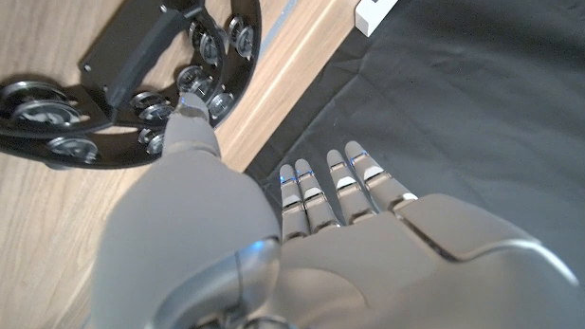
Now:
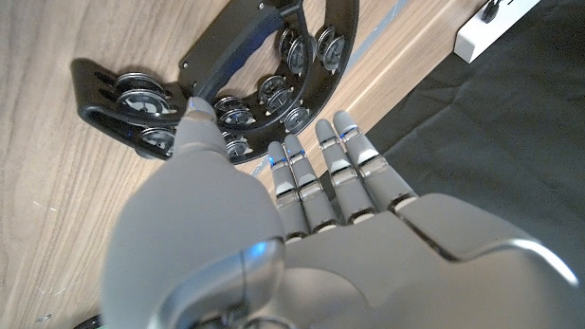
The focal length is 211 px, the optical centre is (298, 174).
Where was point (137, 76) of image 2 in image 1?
[28, 86]
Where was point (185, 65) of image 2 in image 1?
[87, 68]
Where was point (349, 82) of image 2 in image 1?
[267, 62]
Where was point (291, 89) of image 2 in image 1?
[210, 78]
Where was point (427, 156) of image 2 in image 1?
[344, 121]
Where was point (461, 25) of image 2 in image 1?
[357, 2]
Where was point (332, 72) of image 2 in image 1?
[247, 58]
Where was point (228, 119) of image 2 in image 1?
[149, 116]
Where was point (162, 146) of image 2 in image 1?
[77, 154]
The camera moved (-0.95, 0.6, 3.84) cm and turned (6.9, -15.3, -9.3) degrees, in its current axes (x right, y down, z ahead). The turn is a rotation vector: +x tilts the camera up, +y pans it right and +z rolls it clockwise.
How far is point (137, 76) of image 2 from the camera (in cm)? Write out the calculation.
In image 1: (28, 86)
Lens distortion: small, but non-square pixels can throw off triangulation
Depth by eye ≈ 16.0 cm
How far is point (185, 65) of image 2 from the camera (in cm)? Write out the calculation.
In image 1: (87, 68)
Lens distortion: small, but non-square pixels can throw off triangulation
Depth by eye ≈ 17.6 cm
